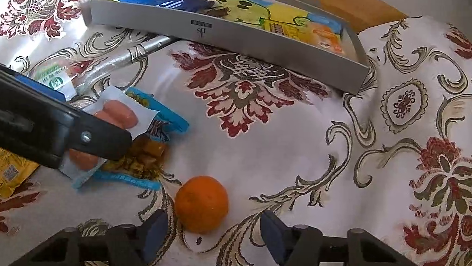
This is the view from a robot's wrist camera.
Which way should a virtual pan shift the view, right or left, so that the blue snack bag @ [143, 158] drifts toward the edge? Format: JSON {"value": "right"}
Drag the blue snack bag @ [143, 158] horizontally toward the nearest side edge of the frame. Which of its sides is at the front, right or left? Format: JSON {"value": "left"}
